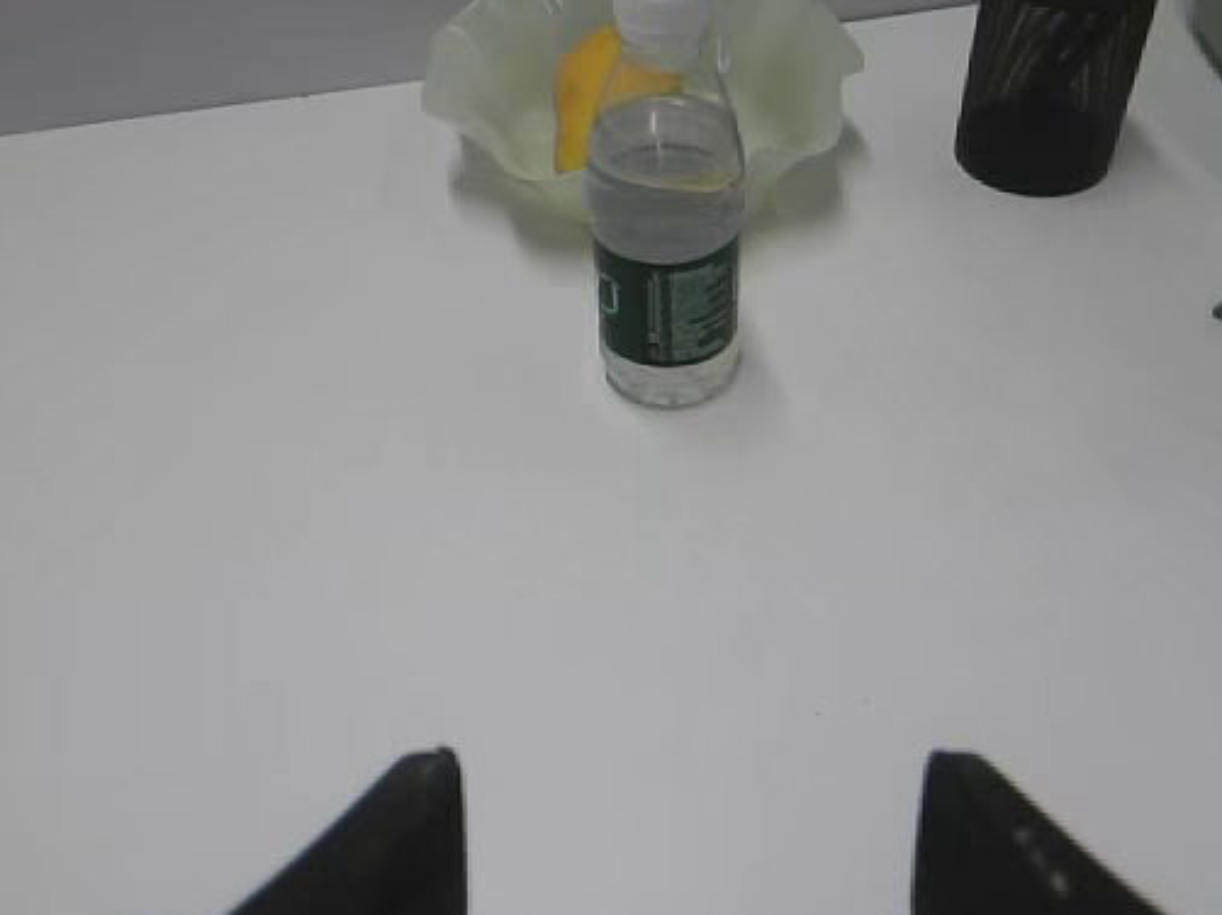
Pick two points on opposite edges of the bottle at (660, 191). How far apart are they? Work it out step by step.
Actual size ≈ 5.7 cm
Edges: (587, 191), (743, 191)
Size in pixels = 743 - 587 = 156 px
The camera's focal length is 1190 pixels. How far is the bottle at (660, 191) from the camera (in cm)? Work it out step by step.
Depth = focal length · actual size / size in pixels = 1190 · 5.7 / 156 = 43.5 cm
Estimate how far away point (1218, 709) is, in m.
0.399
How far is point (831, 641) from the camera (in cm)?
41.9
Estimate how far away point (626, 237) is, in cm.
44.2
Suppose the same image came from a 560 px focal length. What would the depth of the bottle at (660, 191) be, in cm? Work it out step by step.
Depth = focal length · actual size / size in pixels = 560 · 5.7 / 156 = 20.5 cm
